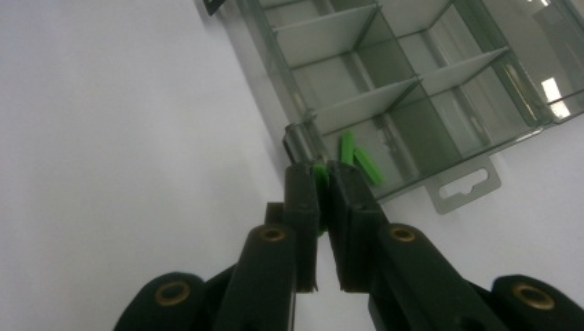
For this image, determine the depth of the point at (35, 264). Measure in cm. The point at (35, 264) sits about 14.5 centimetres away.
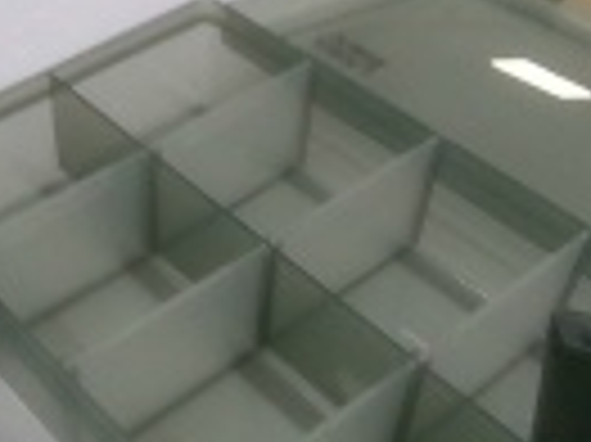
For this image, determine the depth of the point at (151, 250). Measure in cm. The point at (151, 250) sits about 29.5 centimetres away.
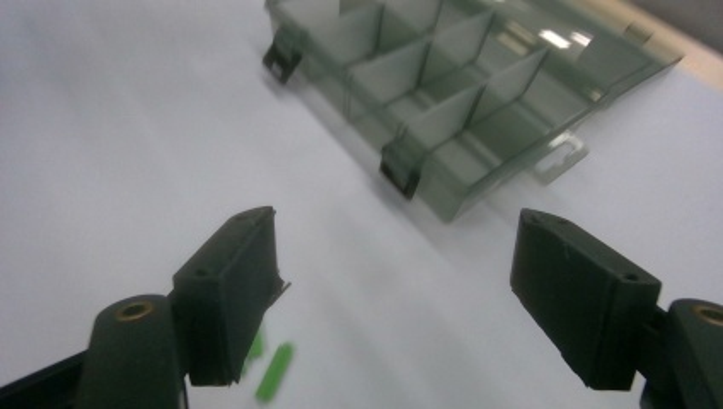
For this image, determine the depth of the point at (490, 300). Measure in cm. The point at (490, 300) sits about 19.4 centimetres away.
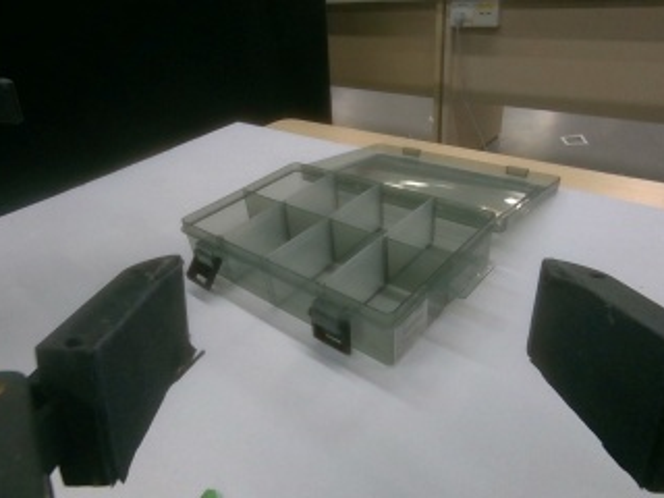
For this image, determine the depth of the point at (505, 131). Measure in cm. The point at (505, 131) sits about 212.0 centimetres away.
